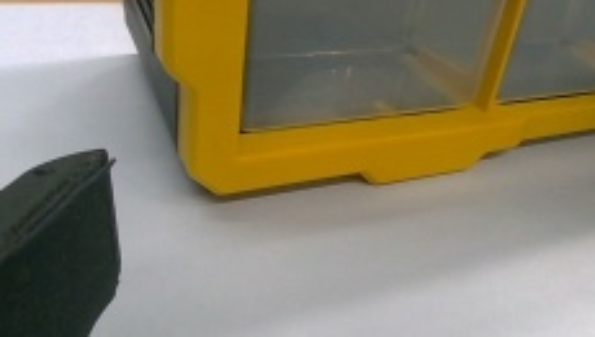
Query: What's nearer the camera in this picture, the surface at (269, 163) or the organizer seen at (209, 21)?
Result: The organizer seen at (209, 21) is the nearer one.
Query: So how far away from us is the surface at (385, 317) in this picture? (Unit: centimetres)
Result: The camera is 17.6 cm from the surface at (385, 317).
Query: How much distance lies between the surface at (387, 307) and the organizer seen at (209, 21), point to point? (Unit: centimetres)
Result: Around 10.5 cm.
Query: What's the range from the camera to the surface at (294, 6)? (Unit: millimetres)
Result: 191 mm from the camera.
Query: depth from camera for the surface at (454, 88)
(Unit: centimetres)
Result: 24.4 cm, roughly.
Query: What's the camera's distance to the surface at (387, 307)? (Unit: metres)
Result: 0.180 m or so.
